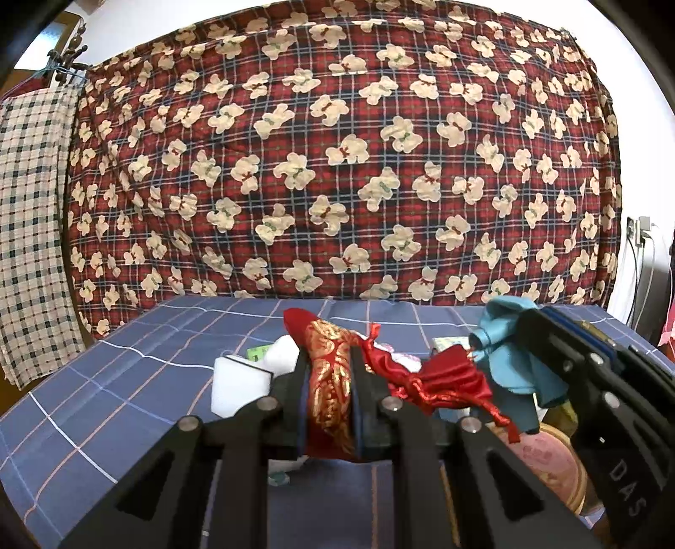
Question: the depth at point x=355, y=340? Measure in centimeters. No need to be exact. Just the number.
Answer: 12

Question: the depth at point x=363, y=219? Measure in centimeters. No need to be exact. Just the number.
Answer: 46

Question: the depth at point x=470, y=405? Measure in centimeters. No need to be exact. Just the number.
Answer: 9

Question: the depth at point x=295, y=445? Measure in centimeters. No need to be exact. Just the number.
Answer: 6

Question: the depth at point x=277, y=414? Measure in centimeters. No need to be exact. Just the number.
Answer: 8

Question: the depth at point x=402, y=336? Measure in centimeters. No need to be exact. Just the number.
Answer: 39

